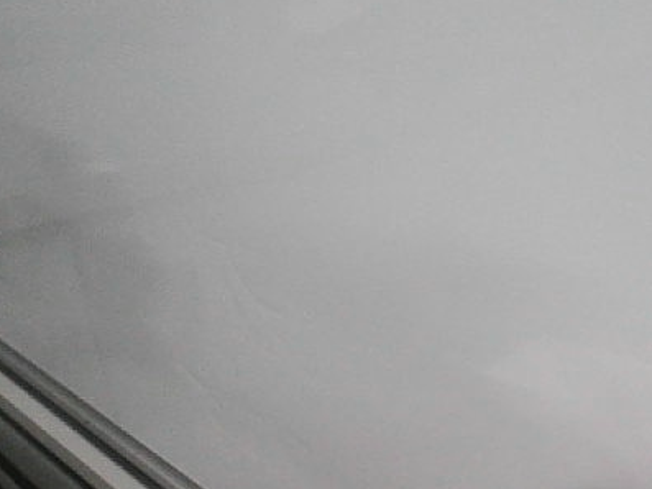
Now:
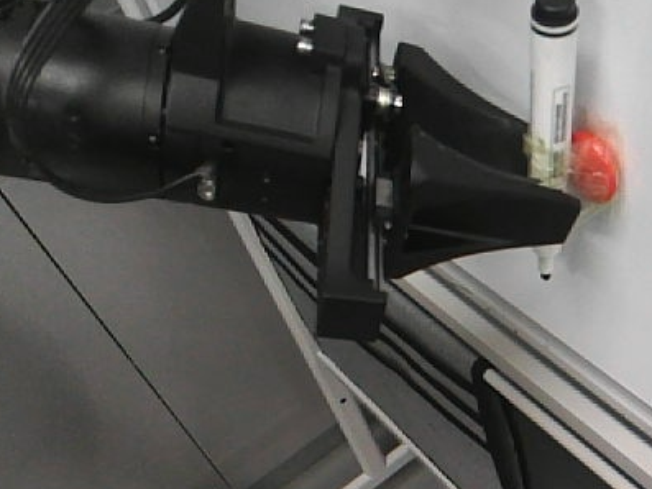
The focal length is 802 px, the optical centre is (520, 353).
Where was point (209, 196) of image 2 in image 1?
moved
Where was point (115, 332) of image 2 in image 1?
out of view
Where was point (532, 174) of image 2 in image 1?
moved
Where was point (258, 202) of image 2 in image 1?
moved
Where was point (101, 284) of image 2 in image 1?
out of view
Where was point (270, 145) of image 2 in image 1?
moved
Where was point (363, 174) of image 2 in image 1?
moved
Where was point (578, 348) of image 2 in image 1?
out of view
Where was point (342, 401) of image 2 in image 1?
out of view
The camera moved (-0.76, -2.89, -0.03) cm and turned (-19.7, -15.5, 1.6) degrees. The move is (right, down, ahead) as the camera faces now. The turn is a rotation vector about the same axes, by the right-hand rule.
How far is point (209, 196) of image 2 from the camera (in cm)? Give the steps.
In image 1: it moved, so can't triangulate
Estimated depth ≈ 26.2 cm
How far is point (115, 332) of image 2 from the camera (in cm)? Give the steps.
In image 1: out of view, so can't triangulate
Estimated depth ≈ 99.2 cm
